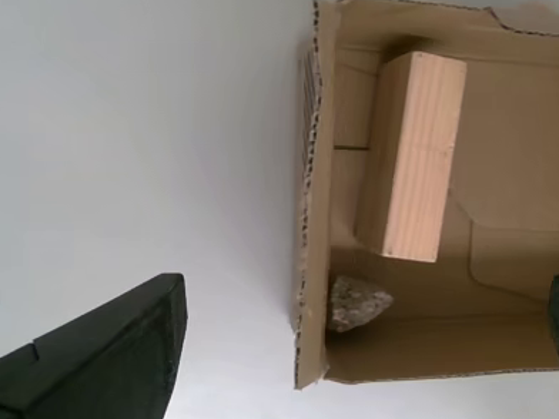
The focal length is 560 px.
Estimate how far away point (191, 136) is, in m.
0.377
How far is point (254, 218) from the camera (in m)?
0.390
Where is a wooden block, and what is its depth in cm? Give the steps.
Location: (421, 86)
Edges: (393, 257), (425, 53)
Apparent size = sqrt((425 - 393)^2 + (257 - 53)^2) = 206 px
Physical size: about 12.4 cm
Depth = focal length * physical size / apparent size = 560 * 12.4 / 206 = 33.7 cm
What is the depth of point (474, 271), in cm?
42.2
